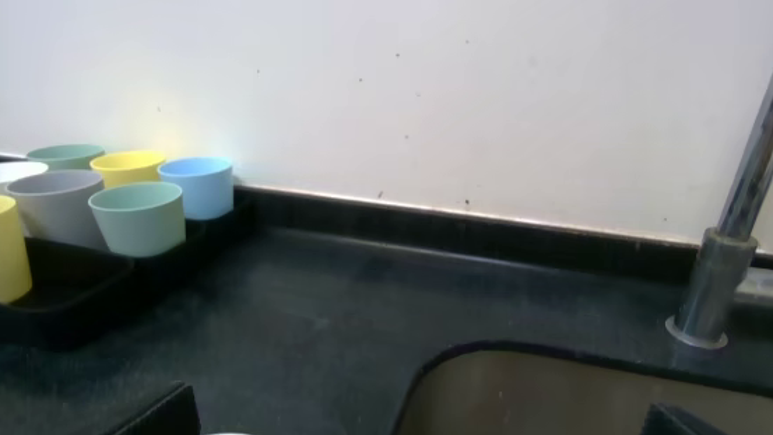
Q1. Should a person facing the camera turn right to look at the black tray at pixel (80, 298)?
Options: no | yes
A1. yes

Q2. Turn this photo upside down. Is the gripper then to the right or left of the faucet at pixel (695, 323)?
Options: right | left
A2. right

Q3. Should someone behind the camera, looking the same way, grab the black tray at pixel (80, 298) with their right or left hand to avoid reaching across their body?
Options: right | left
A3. left

